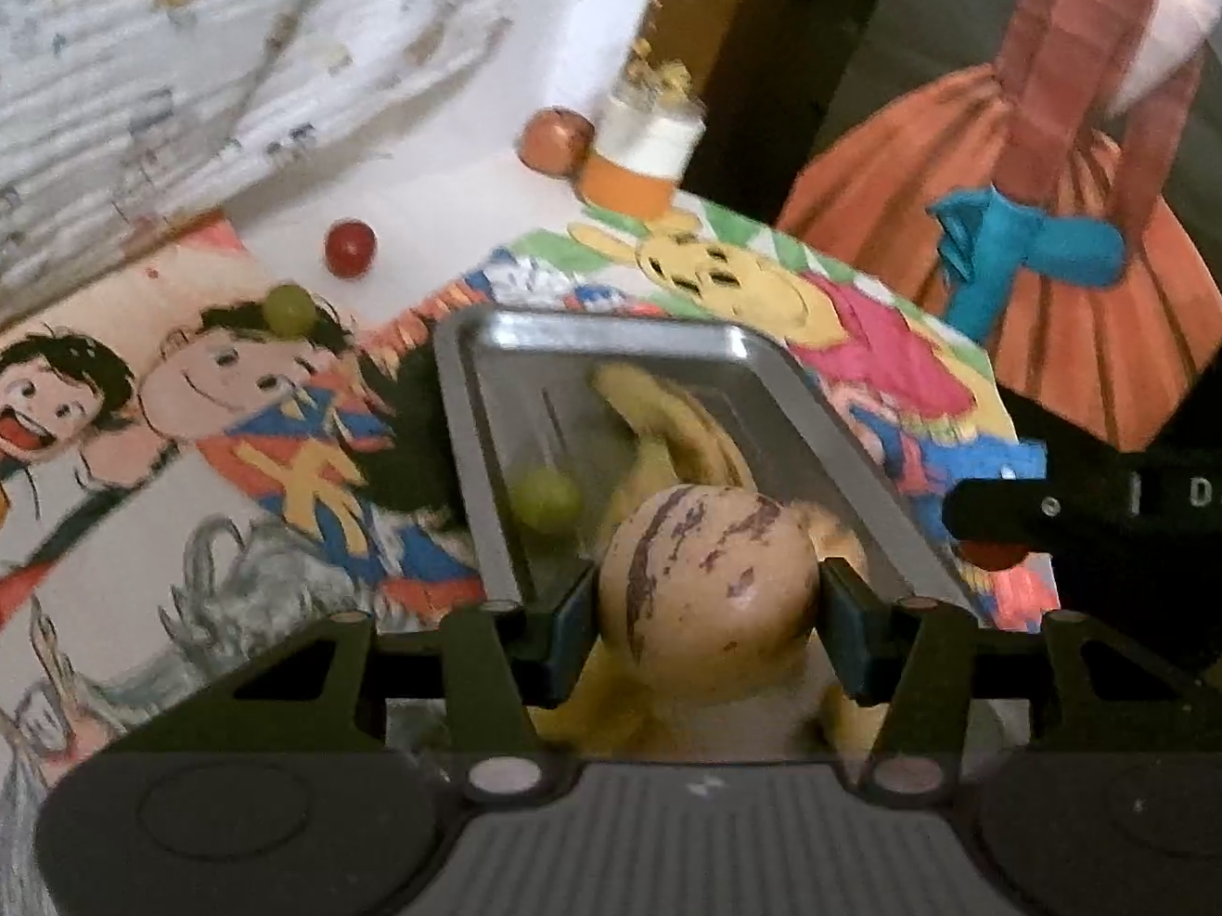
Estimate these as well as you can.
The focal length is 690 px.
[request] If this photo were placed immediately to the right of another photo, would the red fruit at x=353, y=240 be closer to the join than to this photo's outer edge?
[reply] yes
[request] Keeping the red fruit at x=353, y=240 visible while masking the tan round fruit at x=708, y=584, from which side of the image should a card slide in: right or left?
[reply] right
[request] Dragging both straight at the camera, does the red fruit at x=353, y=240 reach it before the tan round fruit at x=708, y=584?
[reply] no
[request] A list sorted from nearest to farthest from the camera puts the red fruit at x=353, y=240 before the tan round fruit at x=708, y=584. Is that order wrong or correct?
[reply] wrong
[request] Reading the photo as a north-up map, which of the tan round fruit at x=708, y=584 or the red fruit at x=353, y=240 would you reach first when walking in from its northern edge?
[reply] the red fruit
